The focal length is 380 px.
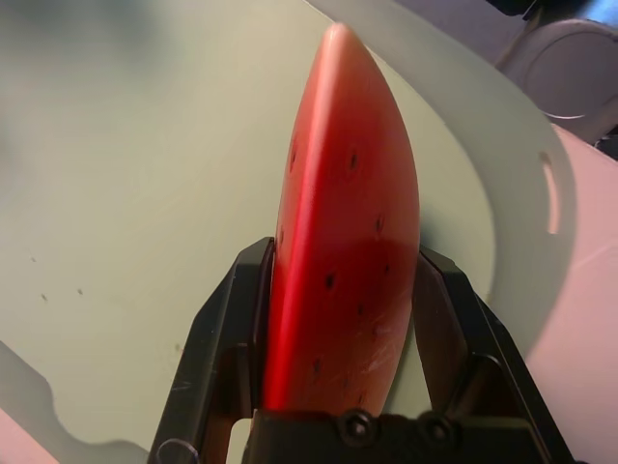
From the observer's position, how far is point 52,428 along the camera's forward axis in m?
0.157

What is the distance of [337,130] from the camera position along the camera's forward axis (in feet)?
0.250

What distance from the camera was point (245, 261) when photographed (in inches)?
4.08

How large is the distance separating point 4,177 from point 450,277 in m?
0.187

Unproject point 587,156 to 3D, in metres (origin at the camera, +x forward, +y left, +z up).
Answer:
(0.125, -0.092, 0.026)

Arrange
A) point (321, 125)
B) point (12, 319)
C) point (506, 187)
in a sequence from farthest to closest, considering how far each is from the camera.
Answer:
point (12, 319), point (506, 187), point (321, 125)

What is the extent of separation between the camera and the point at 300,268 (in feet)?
0.250

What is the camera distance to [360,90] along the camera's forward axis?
0.262 feet

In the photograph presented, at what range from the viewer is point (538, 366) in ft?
0.415

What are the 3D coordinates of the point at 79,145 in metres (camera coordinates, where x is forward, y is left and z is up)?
(0.159, 0.096, 0.037)

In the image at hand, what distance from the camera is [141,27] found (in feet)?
0.514

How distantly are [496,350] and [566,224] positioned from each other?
2.84 inches

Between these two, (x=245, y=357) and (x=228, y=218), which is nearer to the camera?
(x=245, y=357)

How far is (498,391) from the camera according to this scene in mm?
74

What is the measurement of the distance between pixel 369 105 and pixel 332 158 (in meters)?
0.016

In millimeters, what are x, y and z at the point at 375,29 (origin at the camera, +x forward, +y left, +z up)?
(138, -24, 74)

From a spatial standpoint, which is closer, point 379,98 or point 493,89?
point 379,98

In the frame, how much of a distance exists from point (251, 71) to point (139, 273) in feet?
0.295

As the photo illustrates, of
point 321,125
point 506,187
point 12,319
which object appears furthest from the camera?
point 12,319

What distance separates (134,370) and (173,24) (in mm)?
140

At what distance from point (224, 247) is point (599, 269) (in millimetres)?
128

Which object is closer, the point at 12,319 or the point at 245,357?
the point at 245,357

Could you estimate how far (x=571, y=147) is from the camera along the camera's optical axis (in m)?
0.126
